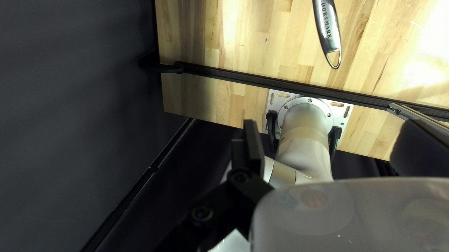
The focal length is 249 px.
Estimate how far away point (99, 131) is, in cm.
58.8
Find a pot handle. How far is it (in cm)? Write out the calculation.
Location: (326, 28)
Endpoints: (319, 35), (339, 31)
Size in pixels = sqrt((339 - 319)^2 + (35 - 31)^2) = 20 px
Physical size ≈ 2.6 cm
Distance = focal length * physical size / size in pixels = 249 * 2.6 / 20 = 32.4 cm
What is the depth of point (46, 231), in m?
0.507
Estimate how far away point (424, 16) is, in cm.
43.0
